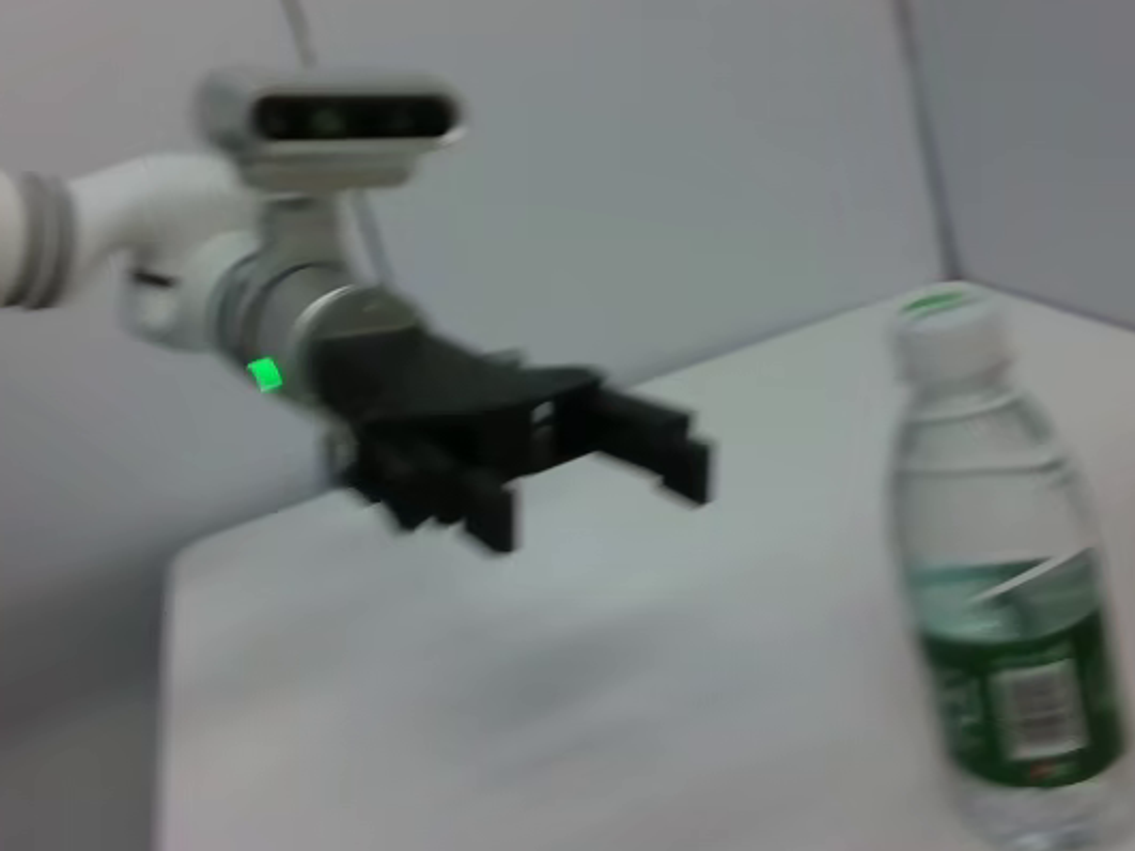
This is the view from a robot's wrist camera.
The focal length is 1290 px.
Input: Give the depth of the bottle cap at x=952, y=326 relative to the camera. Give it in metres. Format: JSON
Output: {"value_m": 0.371}
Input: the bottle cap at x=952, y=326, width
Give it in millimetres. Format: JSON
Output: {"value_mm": 30}
